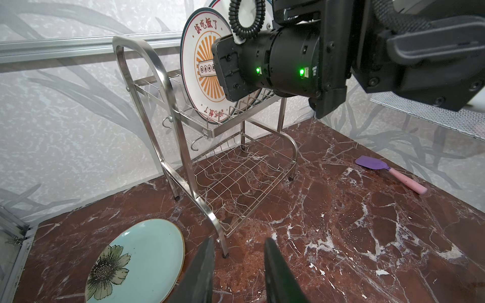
Determine whether the dish rack located at (161, 76) is down or up from the celadon plate located at (141, 251) in the image. up
would moving the gripper left put more distance between it and the celadon plate located at (141, 251)? Reply YES or NO. NO
Toward which side of the photo does the dish rack located at (161, 76) have to be moved to sit in line with the gripper? right
After the gripper moves 39cm in its pointing direction, are the fingertips beyond the point level with the dish rack located at (161, 76)? Reply YES or NO. YES
When the celadon plate located at (141, 251) is moved over to the dish rack located at (161, 76), does it end up farther from the camera or closer to it? closer
